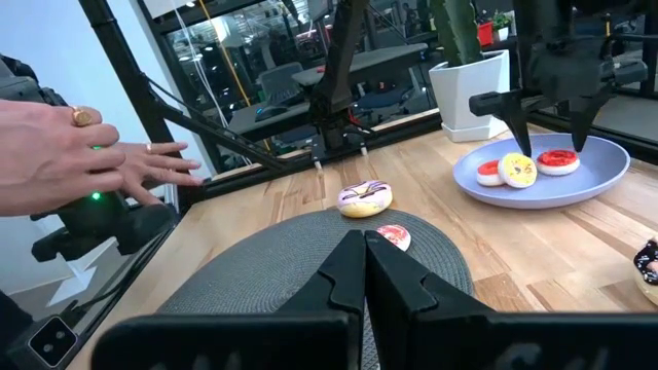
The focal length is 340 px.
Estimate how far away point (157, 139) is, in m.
0.713
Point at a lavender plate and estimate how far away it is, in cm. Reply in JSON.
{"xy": [586, 185], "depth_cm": 38.8}
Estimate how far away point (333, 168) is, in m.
0.720
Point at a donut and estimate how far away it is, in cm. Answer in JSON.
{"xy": [366, 196], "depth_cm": 47.4}
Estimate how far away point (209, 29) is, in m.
3.281
